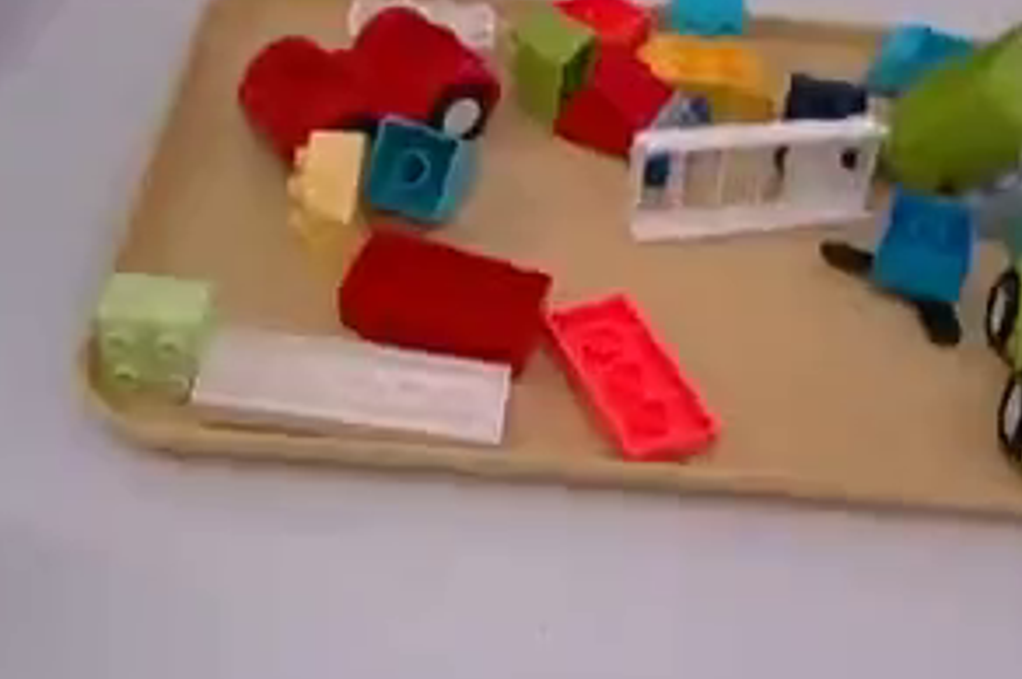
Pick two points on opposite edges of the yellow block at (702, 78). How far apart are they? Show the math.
Physical size: about 4.5 cm
Opposite edges: (663, 78), (768, 78)
Size in the image = 768 - 663 = 105 px
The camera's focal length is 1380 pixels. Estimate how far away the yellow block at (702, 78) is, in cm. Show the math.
Distance = focal length * physical size / size in the image = 1380 * 4.5 / 105 = 59.1 cm
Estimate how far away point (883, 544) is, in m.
0.421
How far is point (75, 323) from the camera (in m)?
0.460
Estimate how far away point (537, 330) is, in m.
0.456
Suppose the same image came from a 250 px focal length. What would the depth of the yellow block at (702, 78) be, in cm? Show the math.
Distance = focal length * physical size / size in the image = 250 * 4.5 / 105 = 10.7 cm
